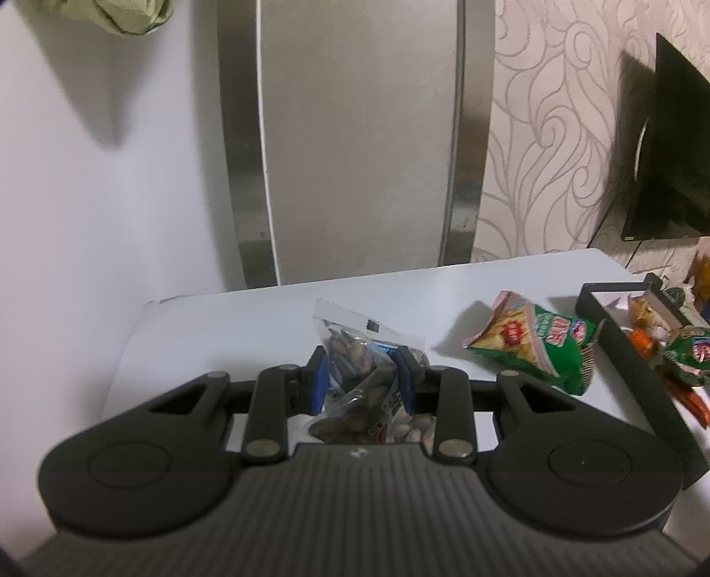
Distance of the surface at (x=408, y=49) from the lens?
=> about 0.357 m
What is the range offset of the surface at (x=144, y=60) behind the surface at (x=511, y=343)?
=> about 0.046 m
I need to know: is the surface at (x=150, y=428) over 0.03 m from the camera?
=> yes
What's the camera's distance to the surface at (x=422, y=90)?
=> about 0.393 m
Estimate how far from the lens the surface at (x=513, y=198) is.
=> about 0.565 m
